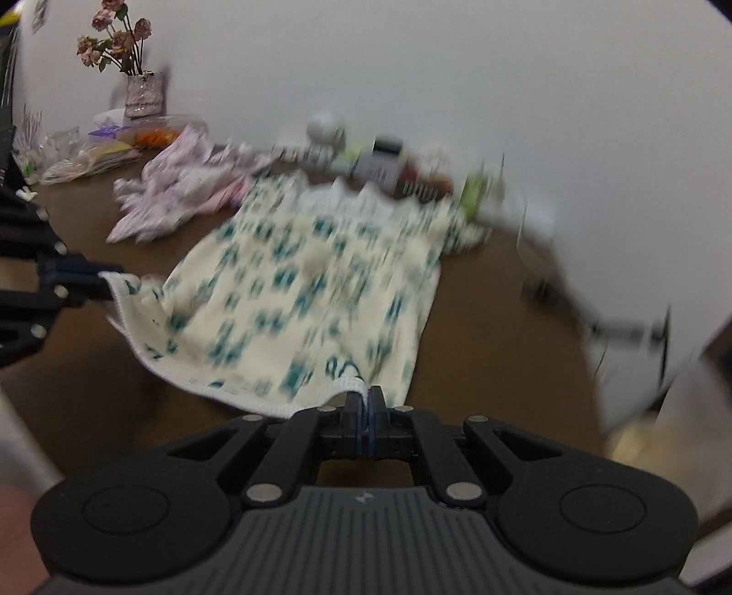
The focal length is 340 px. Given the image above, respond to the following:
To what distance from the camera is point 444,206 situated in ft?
1.56

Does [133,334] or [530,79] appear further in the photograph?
[530,79]

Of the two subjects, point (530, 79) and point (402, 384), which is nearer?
point (402, 384)

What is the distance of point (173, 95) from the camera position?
79.1 centimetres

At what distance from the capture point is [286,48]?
635 millimetres

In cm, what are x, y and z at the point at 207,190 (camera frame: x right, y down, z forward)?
(-22.7, -17.1, 42.3)

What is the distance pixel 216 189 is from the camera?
440 millimetres

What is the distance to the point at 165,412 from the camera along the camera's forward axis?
19.1cm

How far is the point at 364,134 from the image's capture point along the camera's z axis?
0.70m

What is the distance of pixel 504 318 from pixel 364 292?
151mm

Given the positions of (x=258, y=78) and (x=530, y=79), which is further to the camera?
(x=258, y=78)

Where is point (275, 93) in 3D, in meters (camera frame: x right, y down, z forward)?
(-0.233, -0.548, 0.711)

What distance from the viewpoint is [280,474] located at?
2.40 inches

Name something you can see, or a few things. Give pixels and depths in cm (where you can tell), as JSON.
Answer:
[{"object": "brown table", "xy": [503, 298], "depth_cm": 37.4}, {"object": "cream teal-print garment", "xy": [311, 284]}]

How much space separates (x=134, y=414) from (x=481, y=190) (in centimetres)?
63.1

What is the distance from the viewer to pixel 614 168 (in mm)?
527

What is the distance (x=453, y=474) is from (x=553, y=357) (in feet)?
0.97

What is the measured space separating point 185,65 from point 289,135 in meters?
0.47
